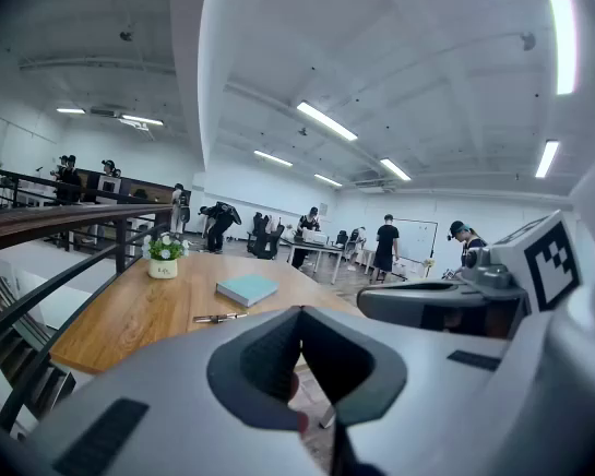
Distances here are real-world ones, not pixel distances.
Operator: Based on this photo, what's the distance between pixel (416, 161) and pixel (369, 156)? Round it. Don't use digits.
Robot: One hundred forty-eight centimetres.
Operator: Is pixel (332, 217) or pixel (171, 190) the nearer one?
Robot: Pixel (171, 190).
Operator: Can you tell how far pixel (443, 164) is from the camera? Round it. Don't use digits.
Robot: Three hundred forty-seven centimetres.
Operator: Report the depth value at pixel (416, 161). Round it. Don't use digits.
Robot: Three hundred eighty-four centimetres.
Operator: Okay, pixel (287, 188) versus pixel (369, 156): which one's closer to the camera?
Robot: Pixel (369, 156).
